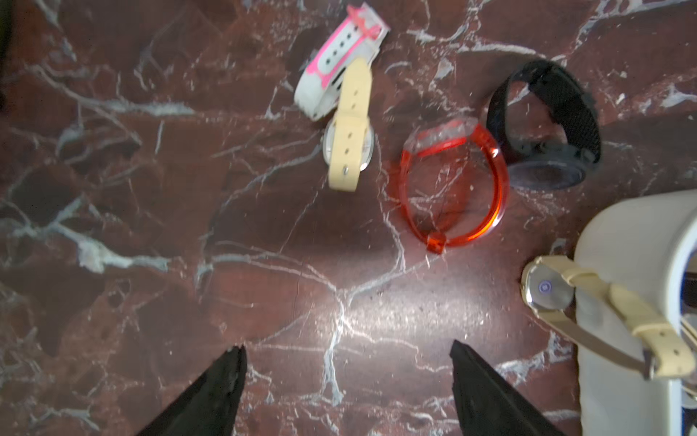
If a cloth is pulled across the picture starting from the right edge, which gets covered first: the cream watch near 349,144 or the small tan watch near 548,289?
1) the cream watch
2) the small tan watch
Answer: 2) the small tan watch
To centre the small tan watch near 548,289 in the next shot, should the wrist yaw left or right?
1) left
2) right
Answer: 2) right
